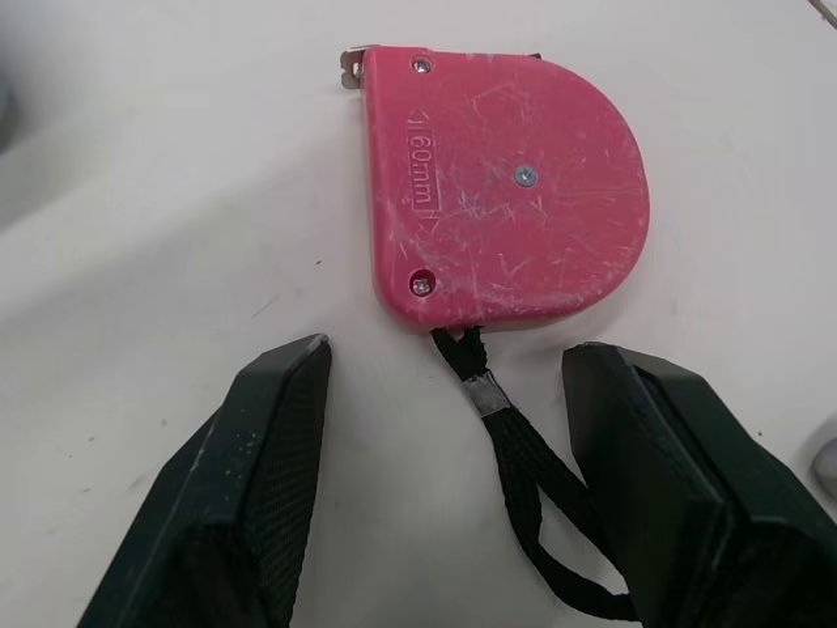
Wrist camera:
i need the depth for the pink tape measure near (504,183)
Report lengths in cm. 9.6 centimeters
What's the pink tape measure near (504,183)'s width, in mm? 55 millimeters
